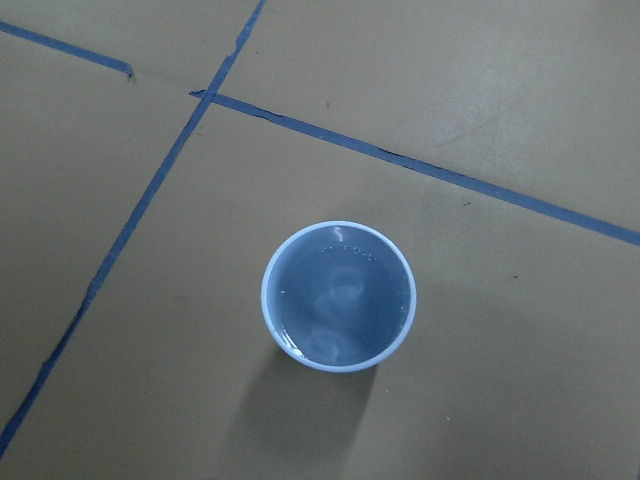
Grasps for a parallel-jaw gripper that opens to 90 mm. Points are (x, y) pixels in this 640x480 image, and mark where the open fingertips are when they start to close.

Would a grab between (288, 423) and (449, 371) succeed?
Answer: No

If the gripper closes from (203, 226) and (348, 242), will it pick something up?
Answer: No

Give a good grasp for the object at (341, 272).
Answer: [[257, 318], [418, 346]]

